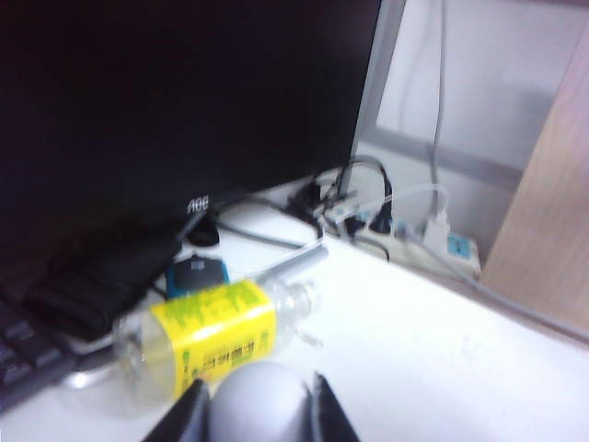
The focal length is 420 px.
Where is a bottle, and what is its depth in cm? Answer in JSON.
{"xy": [201, 335], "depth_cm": 28.5}
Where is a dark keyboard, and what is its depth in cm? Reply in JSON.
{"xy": [35, 358], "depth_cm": 27.5}
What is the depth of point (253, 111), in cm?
38.1
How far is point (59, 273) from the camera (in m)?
0.34
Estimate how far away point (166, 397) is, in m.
0.29
